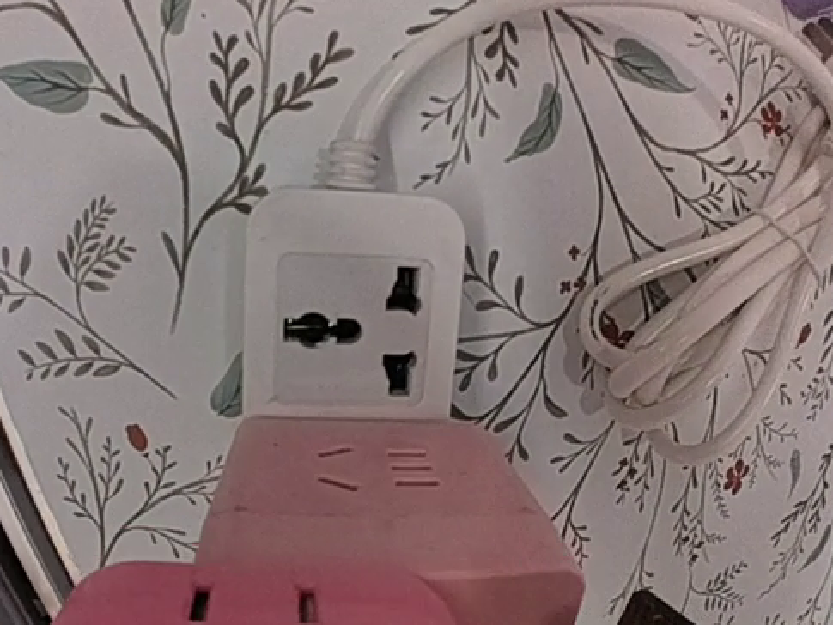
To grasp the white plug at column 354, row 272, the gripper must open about 0.047 meters.
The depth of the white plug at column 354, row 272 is 0.126 meters.
